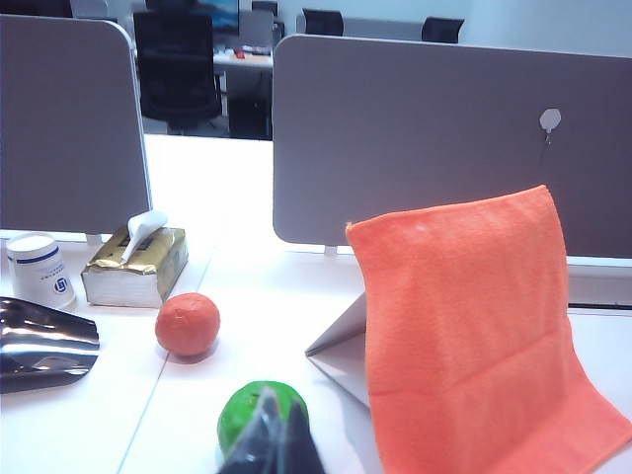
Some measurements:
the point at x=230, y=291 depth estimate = 65.9 centimeters
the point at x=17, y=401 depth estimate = 45.8 centimeters
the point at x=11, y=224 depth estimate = 74.0 centimeters
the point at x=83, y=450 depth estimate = 41.3 centimeters
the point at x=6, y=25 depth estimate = 60.3 centimeters
